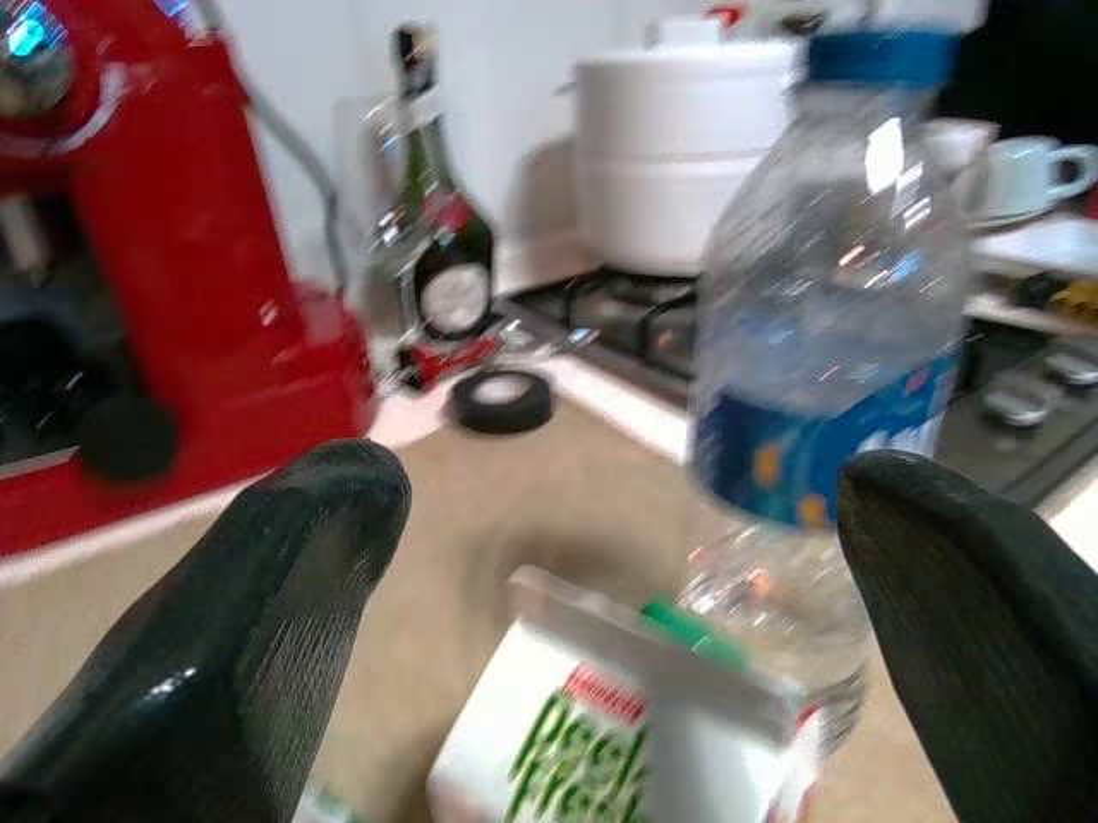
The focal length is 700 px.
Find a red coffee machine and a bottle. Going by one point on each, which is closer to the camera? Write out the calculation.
Red coffee machine: pixel (131, 342), depth ≈ 37.7 cm
Bottle: pixel (836, 282), depth ≈ 15.7 cm
Compare the depths: 15.7 < 37.7
Closer: bottle
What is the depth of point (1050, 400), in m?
0.383
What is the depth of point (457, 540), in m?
0.356
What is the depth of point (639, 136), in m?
0.548
